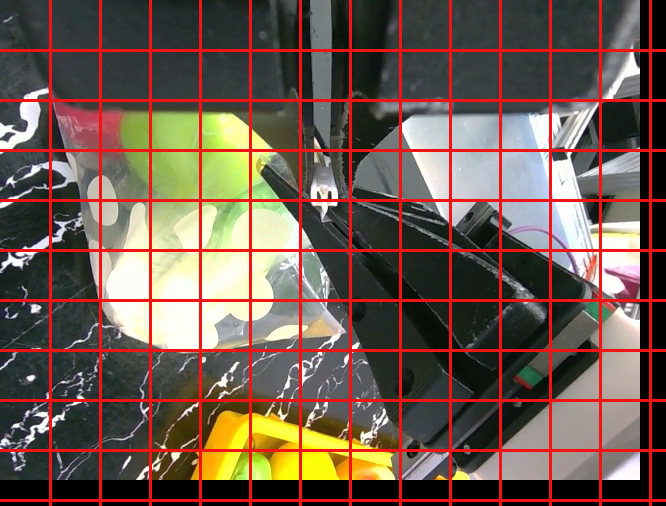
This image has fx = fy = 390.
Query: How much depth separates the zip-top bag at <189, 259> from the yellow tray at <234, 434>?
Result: Around 9.1 cm.
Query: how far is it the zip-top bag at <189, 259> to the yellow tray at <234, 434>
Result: Around 16.8 cm.
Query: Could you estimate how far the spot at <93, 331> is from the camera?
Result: Around 29.7 cm.
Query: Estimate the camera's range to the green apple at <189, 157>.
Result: Around 18.3 cm.
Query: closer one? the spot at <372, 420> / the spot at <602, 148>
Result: The spot at <372, 420>.
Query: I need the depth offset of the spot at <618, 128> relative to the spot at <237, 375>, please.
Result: Around 211.4 cm.
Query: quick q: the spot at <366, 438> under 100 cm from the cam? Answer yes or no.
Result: Yes.
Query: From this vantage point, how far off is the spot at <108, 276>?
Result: Around 22.8 cm.
